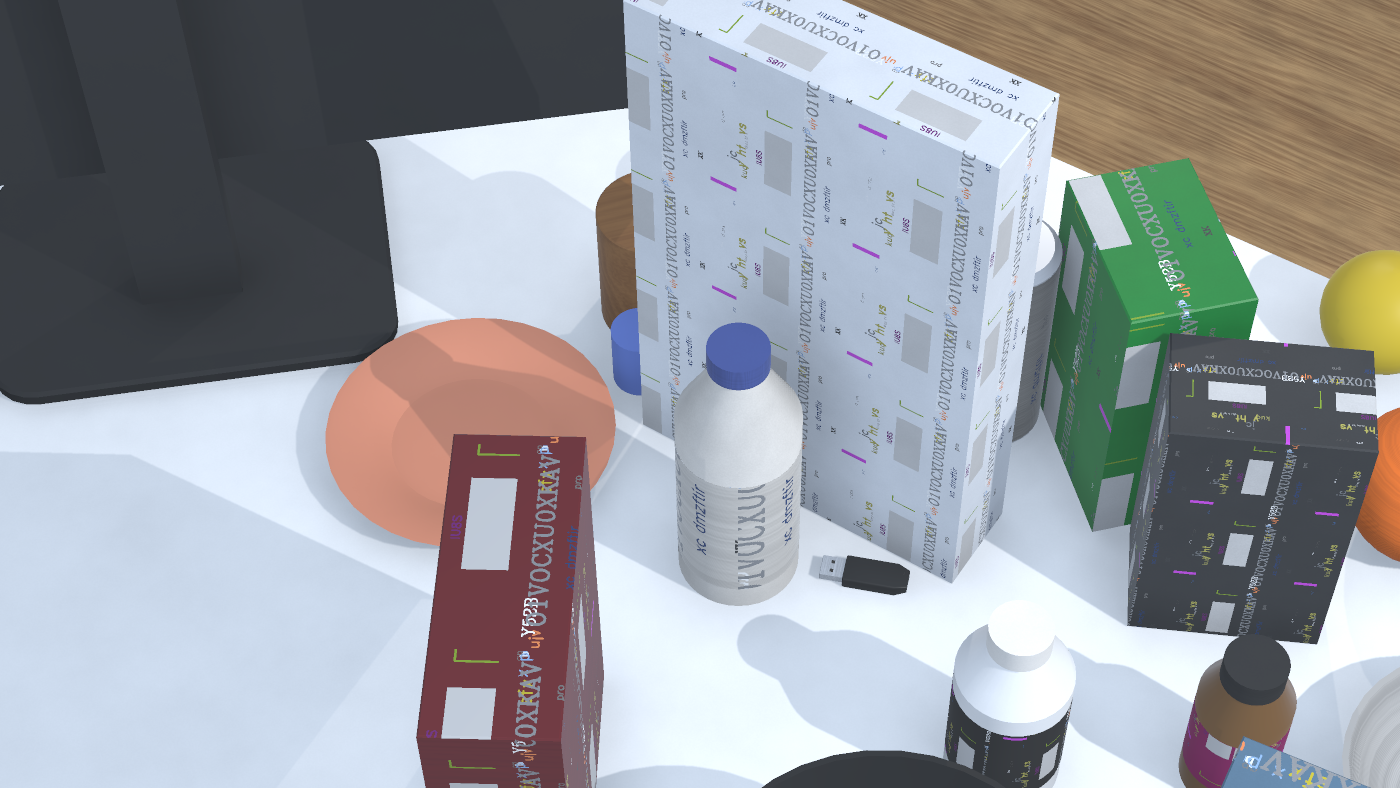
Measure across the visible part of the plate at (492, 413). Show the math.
Real size: about 15.1 cm
Opposite edges: (331, 472), (599, 375)
Apparent size = sqrt((599 - 331)^2 + (472 - 375)^2) = 285 px
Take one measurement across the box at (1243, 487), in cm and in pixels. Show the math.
Real size: about 10.8 cm
Opposite edges: (1140, 477), (1363, 499)
Apparent size = sqrt((1363 - 1140)^2 + (499 - 477)^2) = 224 px
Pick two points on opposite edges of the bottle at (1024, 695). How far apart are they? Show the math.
Real size: about 5.4 cm
Opposite edges: (952, 683), (1071, 703)
Apparent size = sqrt((1071 - 952)^2 + (703 - 683)^2) = 121 px
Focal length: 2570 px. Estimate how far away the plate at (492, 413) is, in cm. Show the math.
Distance = focal length * real size / apparent size = 2570 * 15.1 / 285 = 136.2 cm
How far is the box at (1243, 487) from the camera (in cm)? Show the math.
Distance = focal length * real size / apparent size = 2570 * 10.8 / 224 = 123.9 cm
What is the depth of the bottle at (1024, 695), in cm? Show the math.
Distance = focal length * real size / apparent size = 2570 * 5.4 / 121 = 114.7 cm
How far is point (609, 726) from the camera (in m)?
1.25
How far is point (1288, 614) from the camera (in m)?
1.26
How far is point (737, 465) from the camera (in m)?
1.20
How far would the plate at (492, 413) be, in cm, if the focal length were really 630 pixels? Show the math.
Distance = focal length * real size / apparent size = 630 * 15.1 / 285 = 33.4 cm
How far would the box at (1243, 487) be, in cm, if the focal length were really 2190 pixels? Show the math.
Distance = focal length * real size / apparent size = 2190 * 10.8 / 224 = 105.6 cm
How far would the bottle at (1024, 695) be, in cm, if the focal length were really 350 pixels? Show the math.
Distance = focal length * real size / apparent size = 350 * 5.4 / 121 = 15.6 cm
